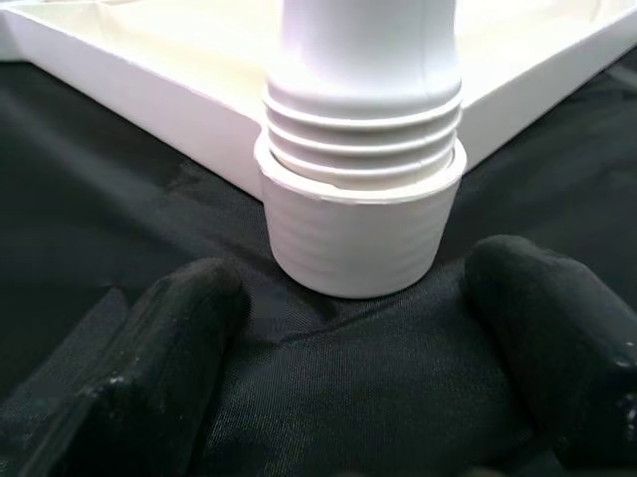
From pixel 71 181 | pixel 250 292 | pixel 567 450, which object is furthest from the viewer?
pixel 71 181

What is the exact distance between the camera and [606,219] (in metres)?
0.14

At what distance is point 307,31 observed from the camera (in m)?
0.07

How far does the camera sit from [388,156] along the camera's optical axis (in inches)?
2.91

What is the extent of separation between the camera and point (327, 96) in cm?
7.0

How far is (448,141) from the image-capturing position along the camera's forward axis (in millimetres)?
79

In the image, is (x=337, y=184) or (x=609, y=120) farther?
(x=609, y=120)

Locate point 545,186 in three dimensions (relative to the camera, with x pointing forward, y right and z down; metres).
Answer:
(0.152, 0.087, -0.017)

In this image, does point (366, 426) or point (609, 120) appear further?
point (609, 120)

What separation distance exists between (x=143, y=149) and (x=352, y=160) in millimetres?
133

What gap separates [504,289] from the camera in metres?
0.08

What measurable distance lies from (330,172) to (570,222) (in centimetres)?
10.2

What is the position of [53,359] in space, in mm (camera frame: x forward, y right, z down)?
(101, -67, 33)

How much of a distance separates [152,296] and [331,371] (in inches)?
1.74

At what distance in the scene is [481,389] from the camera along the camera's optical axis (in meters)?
0.08

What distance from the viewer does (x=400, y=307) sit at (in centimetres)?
10.5

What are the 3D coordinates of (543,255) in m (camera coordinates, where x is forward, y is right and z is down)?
(0.078, 0.044, 0.005)

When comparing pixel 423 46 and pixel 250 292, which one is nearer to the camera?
pixel 423 46

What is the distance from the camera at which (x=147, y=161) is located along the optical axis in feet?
0.56

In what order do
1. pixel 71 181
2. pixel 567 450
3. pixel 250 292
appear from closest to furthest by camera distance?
pixel 567 450
pixel 250 292
pixel 71 181

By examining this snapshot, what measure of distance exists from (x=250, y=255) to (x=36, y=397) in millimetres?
64

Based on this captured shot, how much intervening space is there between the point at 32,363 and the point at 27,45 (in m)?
0.23

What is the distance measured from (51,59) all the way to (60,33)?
0.04m
